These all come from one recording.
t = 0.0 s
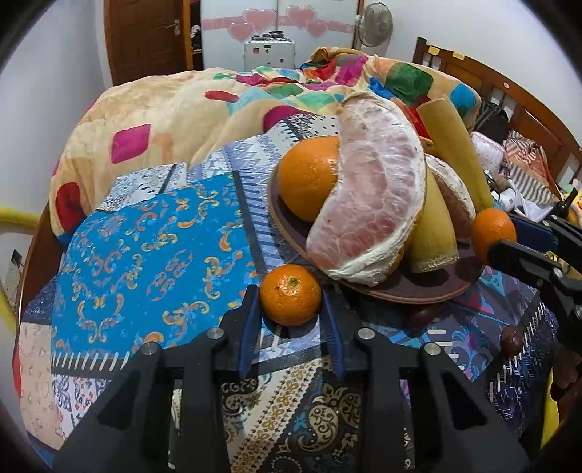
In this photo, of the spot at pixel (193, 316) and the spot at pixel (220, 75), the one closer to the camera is the spot at pixel (193, 316).
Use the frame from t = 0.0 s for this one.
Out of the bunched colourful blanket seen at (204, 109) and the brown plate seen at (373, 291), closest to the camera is the brown plate.
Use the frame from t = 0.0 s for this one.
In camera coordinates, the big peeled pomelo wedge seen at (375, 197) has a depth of 10.2 centimetres.
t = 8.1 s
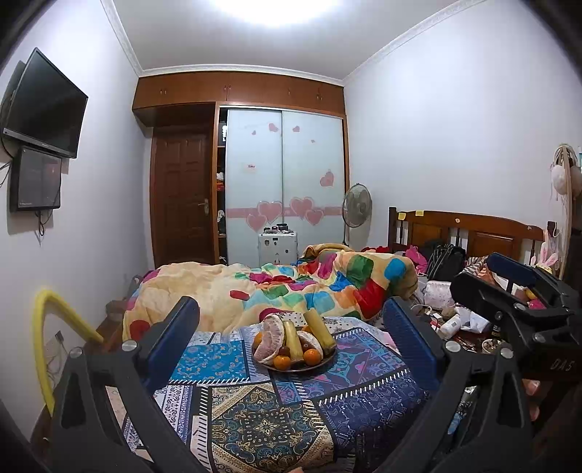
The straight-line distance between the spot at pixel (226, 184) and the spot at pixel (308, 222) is 98.1 centimetres.
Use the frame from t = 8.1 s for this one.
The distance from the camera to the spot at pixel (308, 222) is 248.5 centimetres.
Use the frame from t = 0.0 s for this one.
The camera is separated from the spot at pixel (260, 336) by 11.4 centimetres.
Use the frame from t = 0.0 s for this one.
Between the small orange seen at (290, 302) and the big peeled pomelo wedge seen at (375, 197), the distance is 6.5 centimetres.
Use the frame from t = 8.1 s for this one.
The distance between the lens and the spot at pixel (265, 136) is 226.4 centimetres.
